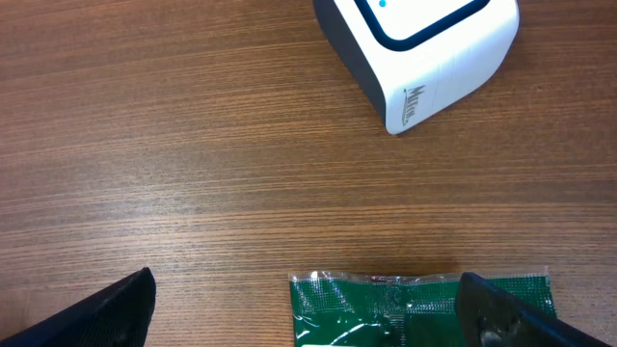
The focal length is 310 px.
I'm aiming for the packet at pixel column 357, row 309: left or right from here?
Right
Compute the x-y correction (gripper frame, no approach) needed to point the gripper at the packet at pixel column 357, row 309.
Right: 3.0 cm and down: 7.9 cm
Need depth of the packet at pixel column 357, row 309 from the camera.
Approximately 18.4 cm
